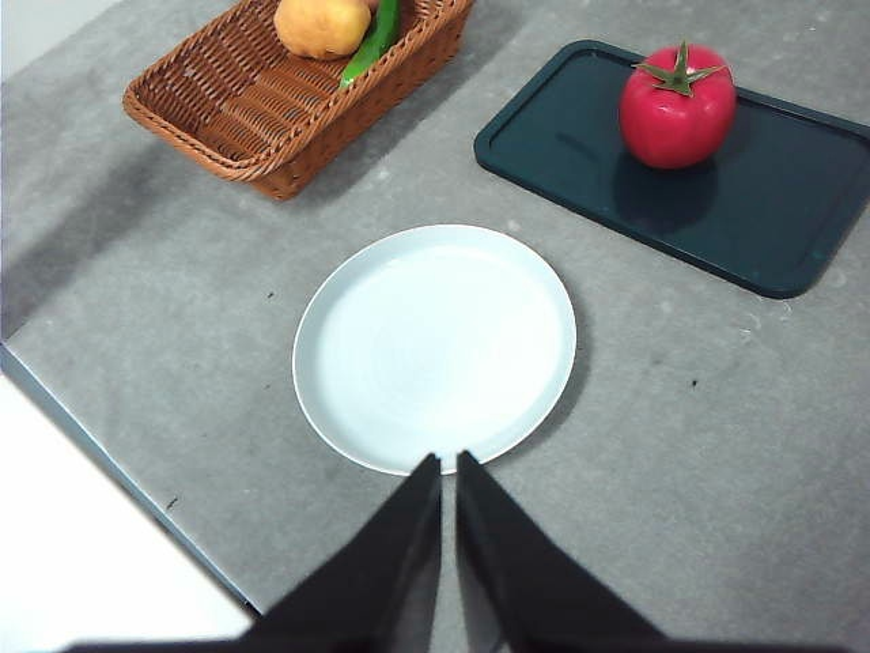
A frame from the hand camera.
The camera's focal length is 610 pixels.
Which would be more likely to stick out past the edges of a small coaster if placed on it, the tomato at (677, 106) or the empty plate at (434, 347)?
The empty plate
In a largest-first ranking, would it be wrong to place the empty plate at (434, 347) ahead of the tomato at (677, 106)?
No
